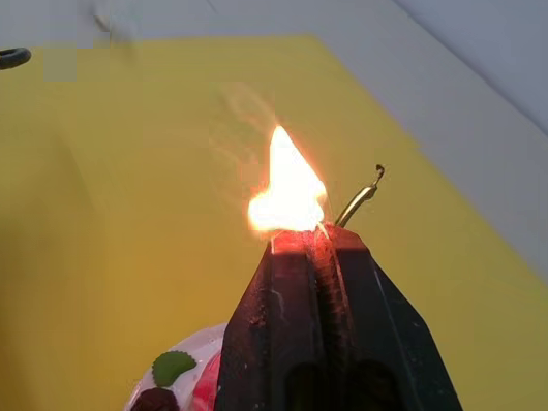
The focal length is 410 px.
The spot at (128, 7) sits 44.3 cm from the camera.
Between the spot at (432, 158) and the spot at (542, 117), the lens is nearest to the spot at (432, 158).
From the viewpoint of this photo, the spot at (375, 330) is 6.2 cm away.
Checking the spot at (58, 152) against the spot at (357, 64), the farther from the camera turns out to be the spot at (357, 64).
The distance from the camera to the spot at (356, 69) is 51.7 cm.
